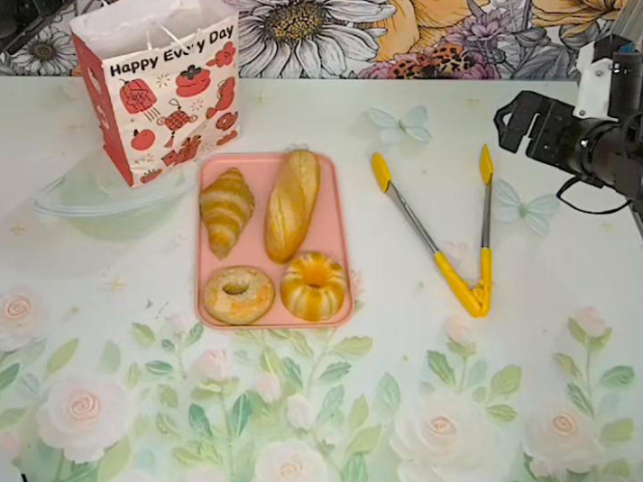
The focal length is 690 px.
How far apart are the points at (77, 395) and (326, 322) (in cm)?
34.4
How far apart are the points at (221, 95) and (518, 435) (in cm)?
60.7
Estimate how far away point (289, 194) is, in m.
1.034
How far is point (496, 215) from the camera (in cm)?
106.5
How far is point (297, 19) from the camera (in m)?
1.171
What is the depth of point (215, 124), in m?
1.086
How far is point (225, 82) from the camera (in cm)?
102.7
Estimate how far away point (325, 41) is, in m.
1.216
